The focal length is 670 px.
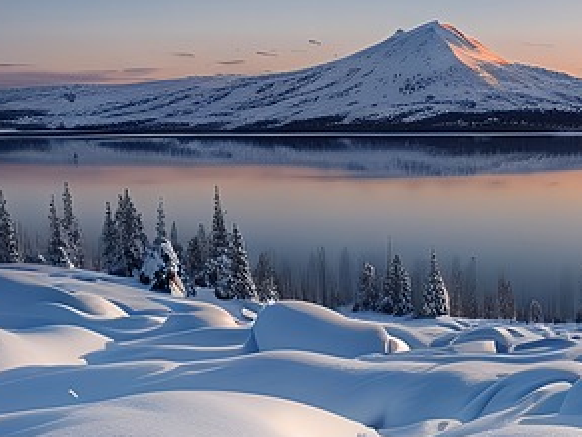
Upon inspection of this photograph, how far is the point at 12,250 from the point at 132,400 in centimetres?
5819

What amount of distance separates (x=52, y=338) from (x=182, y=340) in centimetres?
372

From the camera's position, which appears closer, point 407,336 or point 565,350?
point 565,350

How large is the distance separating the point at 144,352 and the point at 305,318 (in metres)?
4.83

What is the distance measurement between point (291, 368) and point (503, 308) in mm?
43682

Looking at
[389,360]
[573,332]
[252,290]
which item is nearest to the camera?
[389,360]

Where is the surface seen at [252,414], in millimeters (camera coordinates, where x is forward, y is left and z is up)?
(8213, 456, -2397)

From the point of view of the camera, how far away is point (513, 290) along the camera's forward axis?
58.8 m

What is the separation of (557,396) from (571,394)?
644 mm

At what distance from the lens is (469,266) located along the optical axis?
64.9 m

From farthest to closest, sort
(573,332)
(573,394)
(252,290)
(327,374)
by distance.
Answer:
(252,290)
(573,332)
(327,374)
(573,394)

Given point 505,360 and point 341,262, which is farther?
point 341,262

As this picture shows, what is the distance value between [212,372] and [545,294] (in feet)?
161

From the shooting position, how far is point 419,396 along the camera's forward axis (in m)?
12.7

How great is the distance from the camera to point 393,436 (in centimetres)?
1044

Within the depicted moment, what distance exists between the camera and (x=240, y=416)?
793cm

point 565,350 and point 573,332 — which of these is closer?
point 565,350

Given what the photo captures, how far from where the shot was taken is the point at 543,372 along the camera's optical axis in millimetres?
12976

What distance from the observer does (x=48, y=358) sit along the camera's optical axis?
16.7m

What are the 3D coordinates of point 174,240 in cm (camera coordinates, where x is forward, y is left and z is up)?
(7254, 1212, -242)

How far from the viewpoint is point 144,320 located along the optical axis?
988 inches

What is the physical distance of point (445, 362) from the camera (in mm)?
15872

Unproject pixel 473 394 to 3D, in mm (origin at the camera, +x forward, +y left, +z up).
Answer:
(12742, -3580, -3440)
